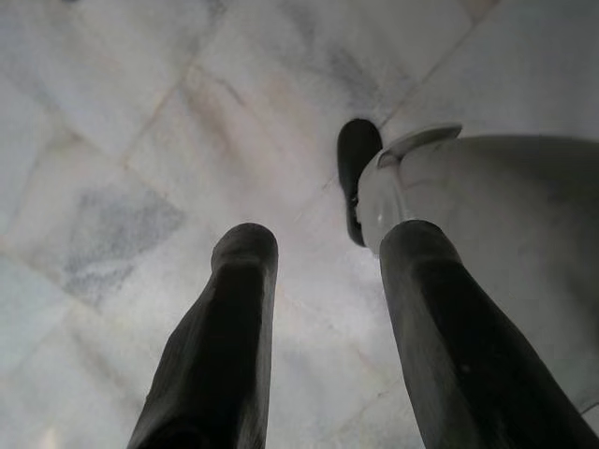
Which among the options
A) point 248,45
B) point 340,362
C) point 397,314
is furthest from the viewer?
point 340,362

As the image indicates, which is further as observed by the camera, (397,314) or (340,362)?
(340,362)

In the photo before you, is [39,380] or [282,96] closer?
[282,96]

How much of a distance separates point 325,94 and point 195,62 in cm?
19.8

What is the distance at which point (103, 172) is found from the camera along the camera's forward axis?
59.9 cm

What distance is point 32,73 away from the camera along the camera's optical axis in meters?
0.57

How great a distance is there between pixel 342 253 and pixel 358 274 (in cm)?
4.5

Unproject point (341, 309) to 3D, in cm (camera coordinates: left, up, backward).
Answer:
(-6.3, -13.9, -62.4)

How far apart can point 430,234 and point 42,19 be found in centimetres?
69.5

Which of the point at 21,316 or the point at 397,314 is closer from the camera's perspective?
the point at 397,314

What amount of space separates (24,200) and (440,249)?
2.366ft

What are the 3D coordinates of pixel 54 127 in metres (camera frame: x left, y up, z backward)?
(0.388, 0.151, -0.589)

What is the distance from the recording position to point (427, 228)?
9.4cm

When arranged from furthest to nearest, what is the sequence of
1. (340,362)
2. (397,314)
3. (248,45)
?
(340,362) → (248,45) → (397,314)

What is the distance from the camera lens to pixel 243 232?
9.6 centimetres

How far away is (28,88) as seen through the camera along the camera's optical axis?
0.58m

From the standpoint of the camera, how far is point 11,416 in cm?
70.4

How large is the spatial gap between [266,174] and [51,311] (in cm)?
44.9

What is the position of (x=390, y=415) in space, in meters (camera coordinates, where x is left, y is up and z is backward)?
(-0.153, -0.333, -0.656)

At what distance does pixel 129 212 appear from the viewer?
24.05 inches

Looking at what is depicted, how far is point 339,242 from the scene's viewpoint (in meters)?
0.60

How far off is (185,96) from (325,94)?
0.686 ft

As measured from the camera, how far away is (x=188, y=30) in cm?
55.0
